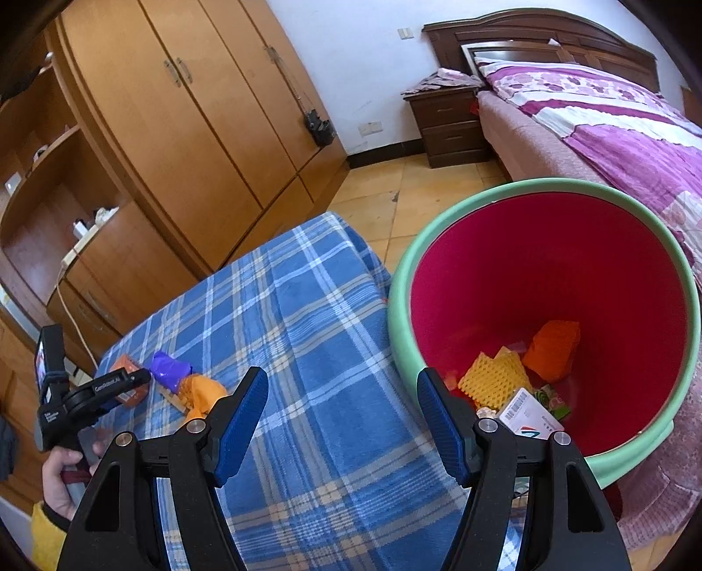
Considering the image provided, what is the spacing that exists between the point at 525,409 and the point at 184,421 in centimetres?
36.6

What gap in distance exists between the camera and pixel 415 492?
11.4 cm

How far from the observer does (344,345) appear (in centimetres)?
20.2

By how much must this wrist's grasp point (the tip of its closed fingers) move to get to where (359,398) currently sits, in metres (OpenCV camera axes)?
(0.008, 0.027, 0.039)

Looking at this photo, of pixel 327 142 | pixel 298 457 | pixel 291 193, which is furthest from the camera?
pixel 327 142

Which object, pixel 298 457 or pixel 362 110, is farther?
pixel 362 110

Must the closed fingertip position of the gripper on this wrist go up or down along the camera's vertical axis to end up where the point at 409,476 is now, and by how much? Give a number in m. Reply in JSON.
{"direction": "down", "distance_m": 0.058}

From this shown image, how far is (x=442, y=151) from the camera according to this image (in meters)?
1.451

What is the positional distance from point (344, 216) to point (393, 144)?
839 mm

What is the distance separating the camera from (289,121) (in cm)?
128.8

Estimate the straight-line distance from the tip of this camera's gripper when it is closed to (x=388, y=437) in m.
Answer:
0.051

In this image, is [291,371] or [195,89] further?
[195,89]

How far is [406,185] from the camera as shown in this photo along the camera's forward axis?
5.039ft

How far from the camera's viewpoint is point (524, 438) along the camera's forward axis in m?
0.066

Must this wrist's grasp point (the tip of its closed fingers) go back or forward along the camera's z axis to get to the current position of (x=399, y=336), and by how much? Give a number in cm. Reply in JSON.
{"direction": "forward", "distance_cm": 2.6}

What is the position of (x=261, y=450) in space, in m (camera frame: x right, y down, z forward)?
(-0.060, 0.107, 0.166)

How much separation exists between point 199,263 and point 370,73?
5.638 ft

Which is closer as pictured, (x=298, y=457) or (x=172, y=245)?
(x=298, y=457)

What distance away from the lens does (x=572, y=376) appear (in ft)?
0.854

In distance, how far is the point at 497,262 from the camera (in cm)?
25.2

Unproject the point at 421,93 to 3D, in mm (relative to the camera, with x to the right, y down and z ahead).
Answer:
(452, -1225, 1211)

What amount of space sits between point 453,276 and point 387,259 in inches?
36.86

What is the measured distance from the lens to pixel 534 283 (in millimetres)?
261

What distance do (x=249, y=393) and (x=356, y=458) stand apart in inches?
3.40

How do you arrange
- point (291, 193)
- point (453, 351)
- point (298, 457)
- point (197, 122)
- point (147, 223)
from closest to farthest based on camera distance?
point (298, 457) < point (453, 351) < point (147, 223) < point (197, 122) < point (291, 193)

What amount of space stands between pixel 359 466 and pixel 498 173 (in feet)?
5.491

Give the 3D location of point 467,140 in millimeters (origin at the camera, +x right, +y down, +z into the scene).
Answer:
(760, -990, 1337)
